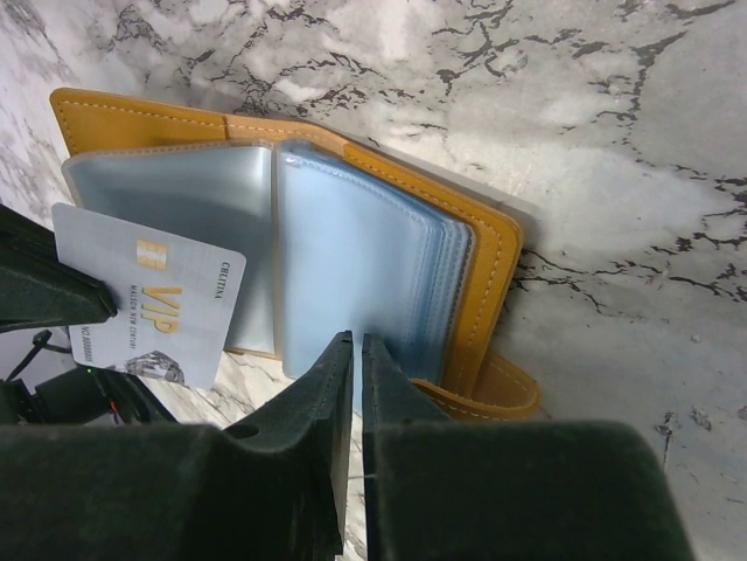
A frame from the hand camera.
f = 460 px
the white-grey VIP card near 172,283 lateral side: left
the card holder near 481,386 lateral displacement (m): right: 0.035
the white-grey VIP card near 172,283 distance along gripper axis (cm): 1.6
